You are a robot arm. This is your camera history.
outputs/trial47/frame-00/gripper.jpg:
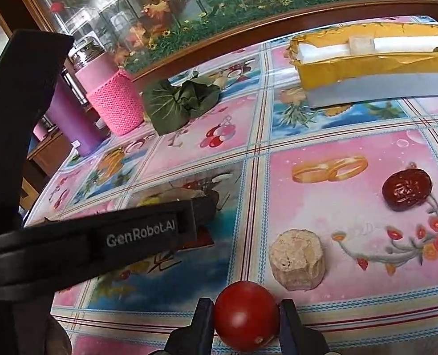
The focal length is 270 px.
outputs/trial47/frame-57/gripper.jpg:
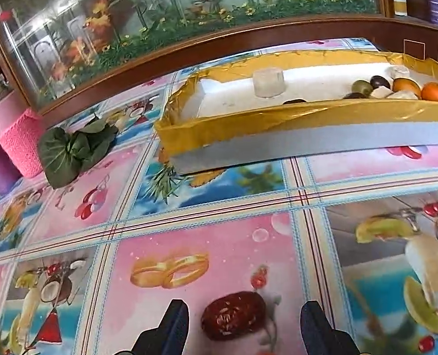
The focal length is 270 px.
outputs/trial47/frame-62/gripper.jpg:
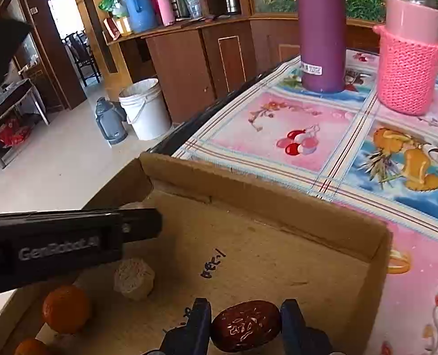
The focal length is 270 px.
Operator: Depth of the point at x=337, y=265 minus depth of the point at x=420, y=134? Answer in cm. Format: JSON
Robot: {"value_cm": -9.1}
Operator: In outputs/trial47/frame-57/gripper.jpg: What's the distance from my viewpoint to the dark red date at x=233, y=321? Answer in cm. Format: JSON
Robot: {"value_cm": 11.1}
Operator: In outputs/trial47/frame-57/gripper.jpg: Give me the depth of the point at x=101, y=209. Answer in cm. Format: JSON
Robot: {"value_cm": 23.4}
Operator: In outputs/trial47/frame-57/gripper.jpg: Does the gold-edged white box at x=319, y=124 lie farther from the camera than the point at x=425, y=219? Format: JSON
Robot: {"value": true}
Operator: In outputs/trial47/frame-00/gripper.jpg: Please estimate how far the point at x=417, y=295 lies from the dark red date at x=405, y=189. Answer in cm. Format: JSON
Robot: {"value_cm": 5.7}
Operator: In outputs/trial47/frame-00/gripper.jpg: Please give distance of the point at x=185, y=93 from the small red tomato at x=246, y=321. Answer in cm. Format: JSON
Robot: {"value_cm": 31.9}
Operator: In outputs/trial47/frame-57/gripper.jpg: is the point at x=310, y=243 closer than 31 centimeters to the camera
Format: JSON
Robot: {"value": true}
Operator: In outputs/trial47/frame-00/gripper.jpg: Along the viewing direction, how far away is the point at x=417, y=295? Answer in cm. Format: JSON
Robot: {"value_cm": 9.2}
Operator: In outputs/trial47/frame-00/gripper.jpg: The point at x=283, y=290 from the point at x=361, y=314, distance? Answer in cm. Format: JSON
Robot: {"value_cm": 4.2}
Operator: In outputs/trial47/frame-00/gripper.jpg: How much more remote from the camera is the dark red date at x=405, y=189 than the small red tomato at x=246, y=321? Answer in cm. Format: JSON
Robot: {"value_cm": 2.6}
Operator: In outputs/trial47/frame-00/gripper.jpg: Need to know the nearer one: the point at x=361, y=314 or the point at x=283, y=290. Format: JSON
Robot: {"value": "point at x=361, y=314"}
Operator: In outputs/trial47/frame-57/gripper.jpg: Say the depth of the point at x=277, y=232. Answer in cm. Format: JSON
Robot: {"value_cm": 15.7}
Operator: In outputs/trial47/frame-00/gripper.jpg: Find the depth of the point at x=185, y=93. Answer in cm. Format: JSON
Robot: {"value_cm": 35.9}
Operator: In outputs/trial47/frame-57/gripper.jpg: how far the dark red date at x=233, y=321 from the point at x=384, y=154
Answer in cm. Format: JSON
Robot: {"value_cm": 16.7}
